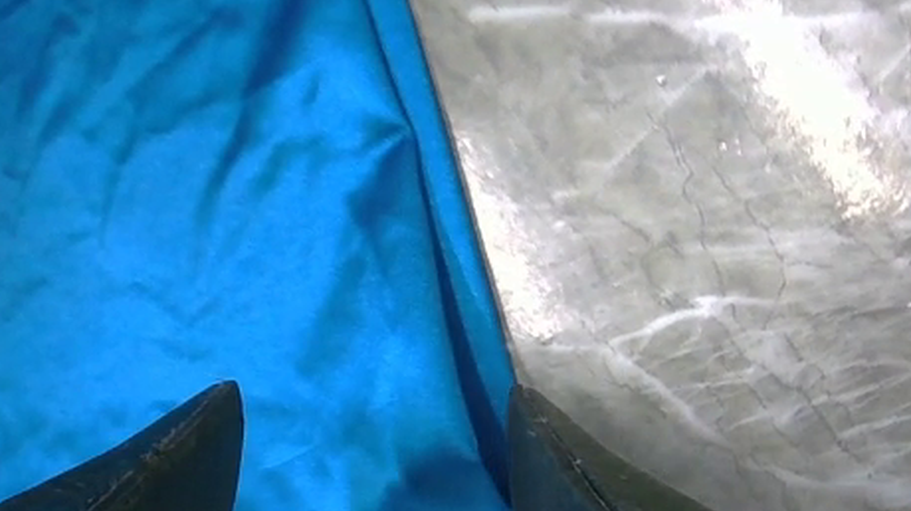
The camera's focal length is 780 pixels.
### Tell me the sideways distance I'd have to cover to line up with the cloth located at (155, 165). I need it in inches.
2.7 in to the left.

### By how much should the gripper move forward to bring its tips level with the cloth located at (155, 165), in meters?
0.103 m.

